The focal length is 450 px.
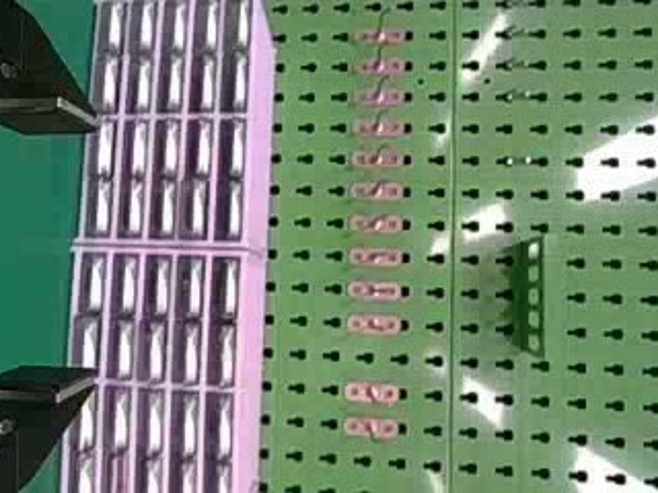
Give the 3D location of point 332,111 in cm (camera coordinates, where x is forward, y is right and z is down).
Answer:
(69.5, 0.3, -20.9)

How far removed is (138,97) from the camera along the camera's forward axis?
0.543 m

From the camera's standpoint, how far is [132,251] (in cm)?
52.5

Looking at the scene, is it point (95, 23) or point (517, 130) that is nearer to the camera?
point (95, 23)

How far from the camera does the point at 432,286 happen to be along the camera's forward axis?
0.666m

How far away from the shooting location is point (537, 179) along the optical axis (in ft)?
2.228

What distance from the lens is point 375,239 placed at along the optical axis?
67.5cm

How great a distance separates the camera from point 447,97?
2.274 feet

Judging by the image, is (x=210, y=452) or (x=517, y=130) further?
(x=517, y=130)

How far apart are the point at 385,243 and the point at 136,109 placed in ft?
1.279

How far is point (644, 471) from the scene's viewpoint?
2.090 feet

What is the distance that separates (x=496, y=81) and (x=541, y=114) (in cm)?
8.3

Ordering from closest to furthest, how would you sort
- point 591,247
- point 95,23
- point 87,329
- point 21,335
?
point 21,335
point 87,329
point 95,23
point 591,247

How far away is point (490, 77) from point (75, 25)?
583 mm

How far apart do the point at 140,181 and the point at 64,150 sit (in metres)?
0.097

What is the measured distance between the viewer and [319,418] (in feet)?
2.135

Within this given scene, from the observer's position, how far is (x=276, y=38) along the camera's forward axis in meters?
0.719

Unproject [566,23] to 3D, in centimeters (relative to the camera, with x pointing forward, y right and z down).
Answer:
(70.1, 35.7, -33.8)

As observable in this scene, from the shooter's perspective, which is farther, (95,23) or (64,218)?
(95,23)

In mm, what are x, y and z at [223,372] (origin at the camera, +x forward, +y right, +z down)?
(505, -123, 147)

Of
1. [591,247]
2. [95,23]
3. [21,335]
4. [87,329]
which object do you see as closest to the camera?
[21,335]

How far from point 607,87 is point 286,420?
68.5 cm

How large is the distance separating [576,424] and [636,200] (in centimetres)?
33.1
